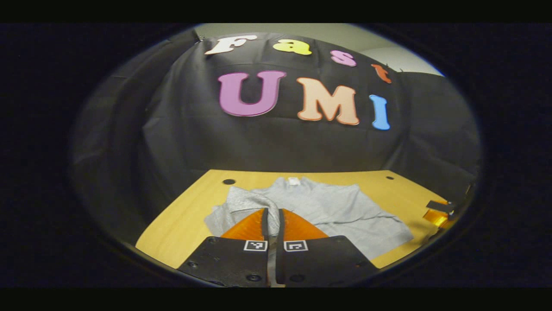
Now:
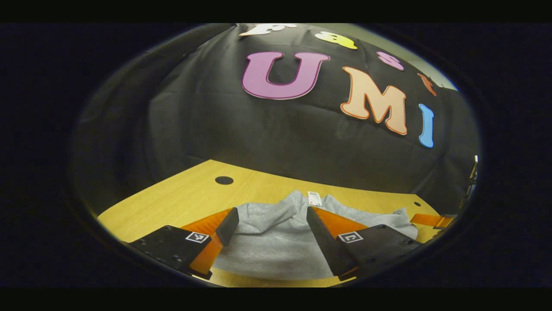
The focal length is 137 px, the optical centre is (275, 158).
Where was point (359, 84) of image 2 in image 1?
[310, 92]
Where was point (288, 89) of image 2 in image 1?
[258, 107]
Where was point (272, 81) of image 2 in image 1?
[244, 101]
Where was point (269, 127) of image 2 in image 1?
[249, 138]
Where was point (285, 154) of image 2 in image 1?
[266, 155]
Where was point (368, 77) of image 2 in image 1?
[319, 83]
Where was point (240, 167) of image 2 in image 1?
[236, 171]
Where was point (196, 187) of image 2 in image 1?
[212, 190]
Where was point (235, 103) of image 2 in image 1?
[219, 123]
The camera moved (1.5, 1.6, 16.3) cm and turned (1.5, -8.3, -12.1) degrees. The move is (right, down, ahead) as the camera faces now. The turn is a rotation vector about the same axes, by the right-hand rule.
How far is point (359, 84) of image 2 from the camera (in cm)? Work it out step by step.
Same point in image 1: (310, 92)
Lens distortion: too large to triangulate
Depth by eye ~ 35.4 cm
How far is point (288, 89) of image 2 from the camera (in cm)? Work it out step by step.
Same point in image 1: (258, 107)
Lens distortion: too large to triangulate
Depth by eye ~ 40.2 cm
